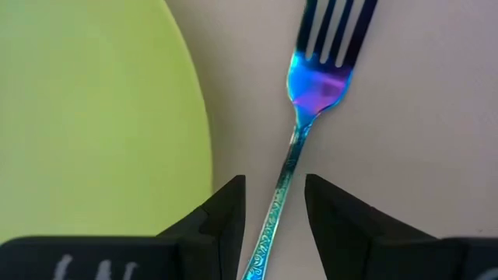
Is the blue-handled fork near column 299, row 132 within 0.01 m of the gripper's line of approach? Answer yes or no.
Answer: No
